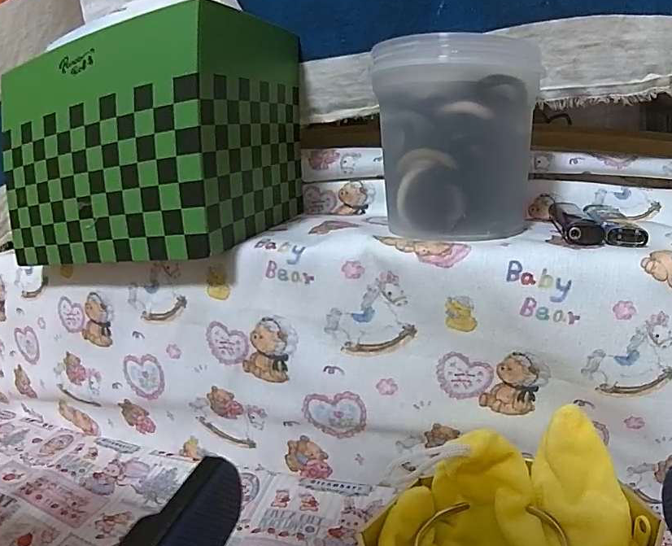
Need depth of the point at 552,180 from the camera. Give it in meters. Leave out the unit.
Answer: 0.308
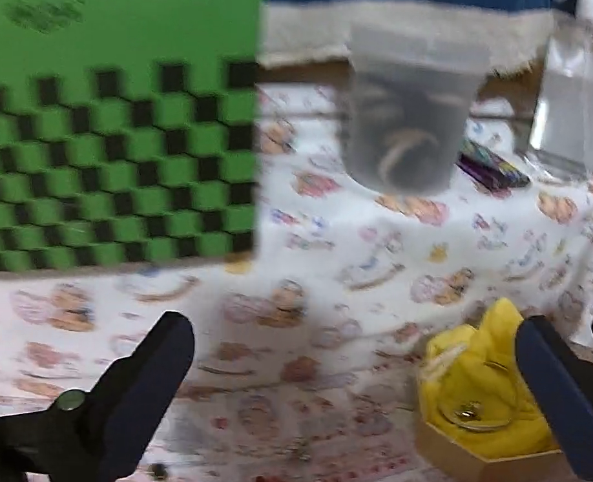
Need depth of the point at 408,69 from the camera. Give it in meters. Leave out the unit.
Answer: 0.202
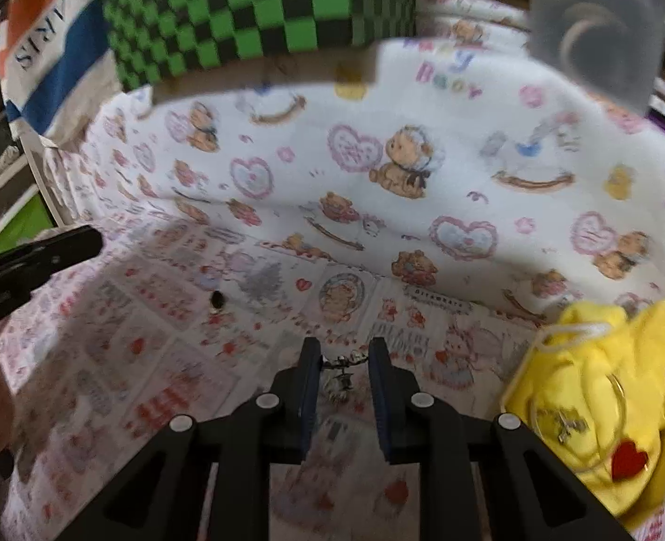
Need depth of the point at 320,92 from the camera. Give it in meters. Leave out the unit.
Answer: 0.117
